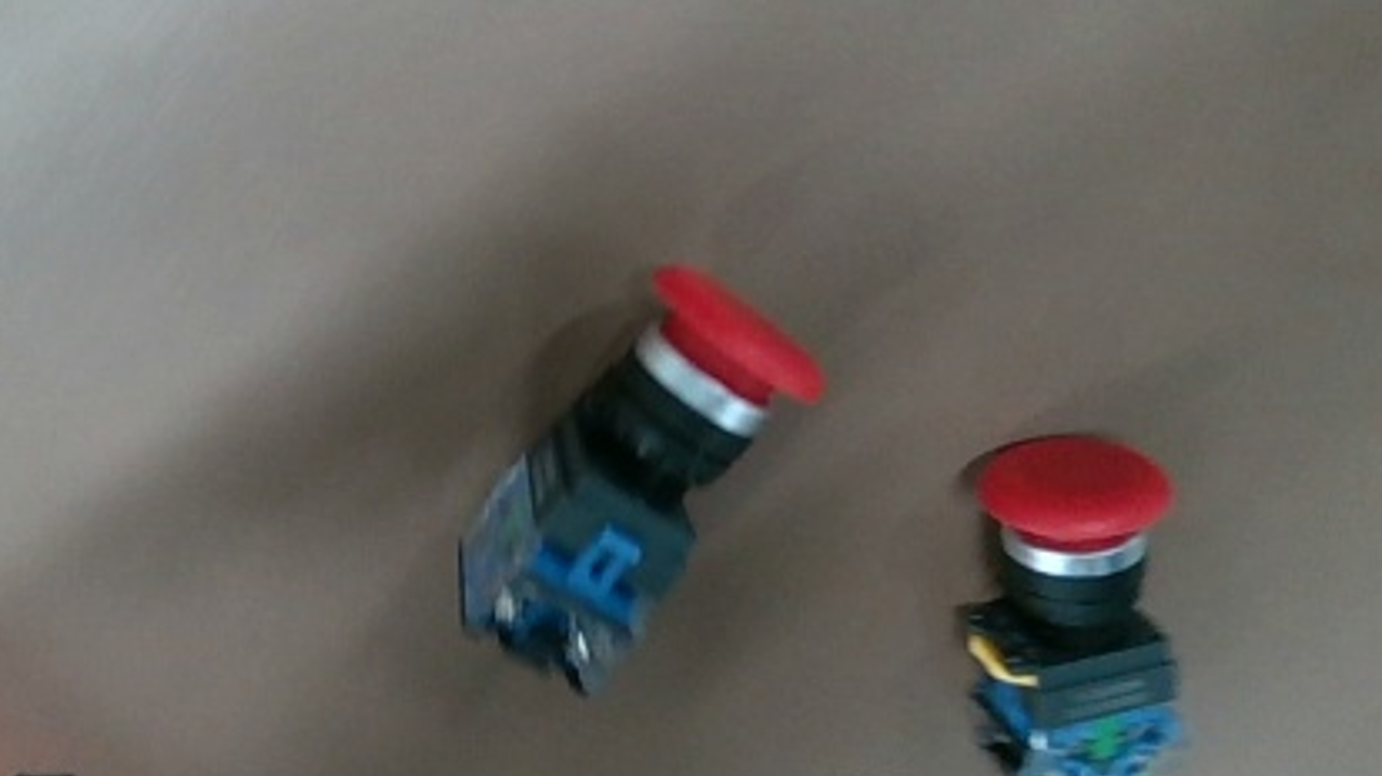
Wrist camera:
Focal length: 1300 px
* **lens-to-red-capped button at [1079, 490] distance (cm):** 27
* **the red-capped button at [1079, 490] estimated length (cm):** 4
